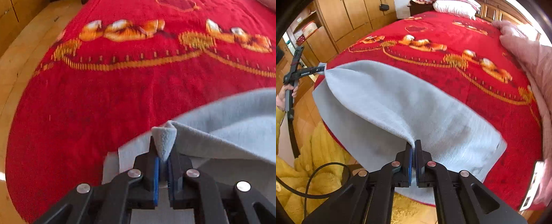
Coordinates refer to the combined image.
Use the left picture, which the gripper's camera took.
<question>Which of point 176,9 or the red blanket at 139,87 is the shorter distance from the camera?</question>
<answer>red blanket at 139,87</answer>
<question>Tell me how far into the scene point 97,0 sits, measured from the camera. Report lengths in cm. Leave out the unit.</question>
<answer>49.6</answer>
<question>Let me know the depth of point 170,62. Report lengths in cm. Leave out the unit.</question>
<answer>26.9</answer>
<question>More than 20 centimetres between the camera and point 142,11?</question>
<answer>yes</answer>
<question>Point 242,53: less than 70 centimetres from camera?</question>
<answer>yes</answer>
